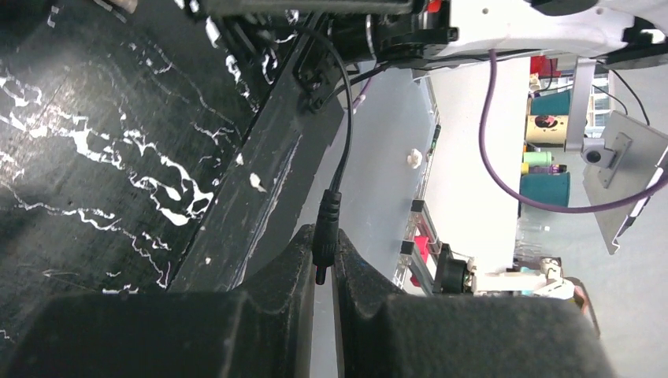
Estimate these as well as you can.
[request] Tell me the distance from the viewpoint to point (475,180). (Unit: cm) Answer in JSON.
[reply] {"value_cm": 254.6}
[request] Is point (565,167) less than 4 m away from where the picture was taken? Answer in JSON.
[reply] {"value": true}
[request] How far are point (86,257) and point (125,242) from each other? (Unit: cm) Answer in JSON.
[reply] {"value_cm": 2.5}
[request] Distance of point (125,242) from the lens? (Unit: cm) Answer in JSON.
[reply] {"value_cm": 23.5}
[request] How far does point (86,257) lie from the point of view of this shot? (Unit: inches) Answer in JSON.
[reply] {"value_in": 8.4}
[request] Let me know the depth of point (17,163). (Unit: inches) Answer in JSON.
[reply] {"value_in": 7.2}
